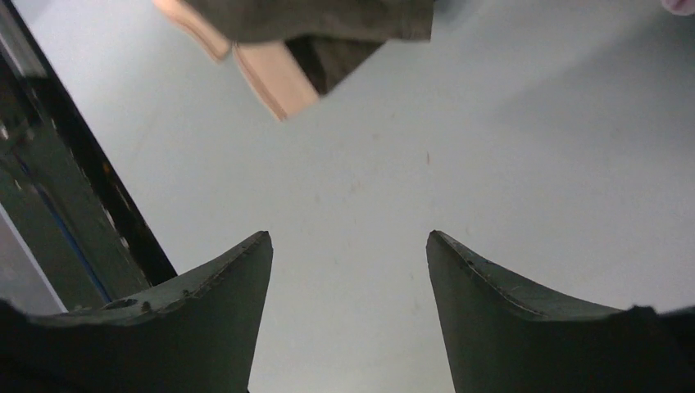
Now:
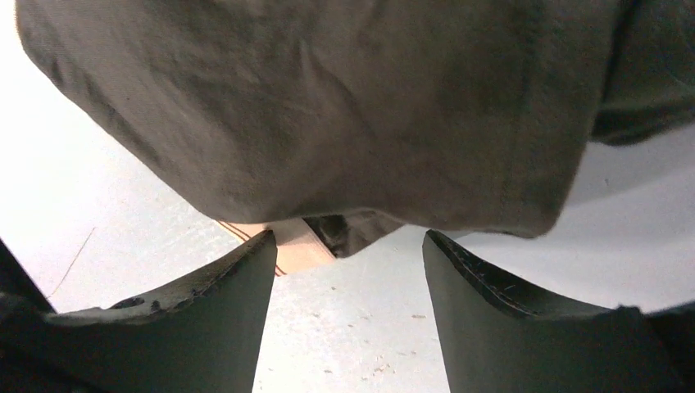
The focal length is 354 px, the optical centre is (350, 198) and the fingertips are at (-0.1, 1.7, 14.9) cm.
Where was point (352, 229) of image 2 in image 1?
[325, 68]
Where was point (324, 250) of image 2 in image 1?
[309, 86]
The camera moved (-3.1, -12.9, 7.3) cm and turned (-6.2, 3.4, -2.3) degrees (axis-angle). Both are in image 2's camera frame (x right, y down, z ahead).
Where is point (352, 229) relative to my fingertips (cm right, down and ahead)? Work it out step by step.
In image 1: (325, 68)
Lens distortion: small
Corrected for the turn = (325, 68) rotated by (6.2, -3.4, 2.3) degrees = (308, 20)
Disparity in y = 20 - 229 = -209 px
Pixels from centre = 20 - 198 = -178 px
Depth = (focal length * move down - pixels from centre * move ahead) / disparity = (354 * (-12.9) - (-178) * 7.3) / (-209) = (-4566.6 - (-1299.4)) / (-209) = -3267.2 / (-209) = 15.6 cm
Right of the camera = (x - centre x) * depth / focal length = (352 - 350) * 15.6 / 354 = 0.1 cm
Down from the camera = (y - centre y) * depth / focal length = (229 - 198) * 15.6 / 354 = 1.4 cm
From the fingertips = (right, down, depth) - fingertips = (0.1, 1.4, 15.6) - (-0.1, 1.7, 14.9) = (0.2, -0.3, 0.7) cm
Between the fingers? maybe
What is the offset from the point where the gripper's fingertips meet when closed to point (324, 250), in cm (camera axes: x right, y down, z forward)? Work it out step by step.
In image 1: (309, 86)
Lens distortion: small
Corrected for the turn = (309, 86) rotated by (6.2, -3.4, 2.3) degrees = (291, 39)
Disparity in y = 39 - 250 = -211 px
Pixels from centre = 39 - 198 = -159 px
Depth = (focal length * move down - pixels from centre * move ahead) / disparity = (354 * (-12.9) - (-159) * 7.3) / (-211) = (-4566.6 - (-1160.7)) / (-211) = -3405.9 / (-211) = 16.1 cm
Right of the camera = (x - centre x) * depth / focal length = (324 - 350) * 16.1 / 354 = -1.2 cm
Down from the camera = (y - centre y) * depth / focal length = (250 - 198) * 16.1 / 354 = 2.4 cm
From the fingertips = (right, down, depth) - fingertips = (-1.2, 2.4, 16.1) - (-0.1, 1.7, 14.9) = (-1.1, 0.7, 1.2) cm
Between the fingers? maybe
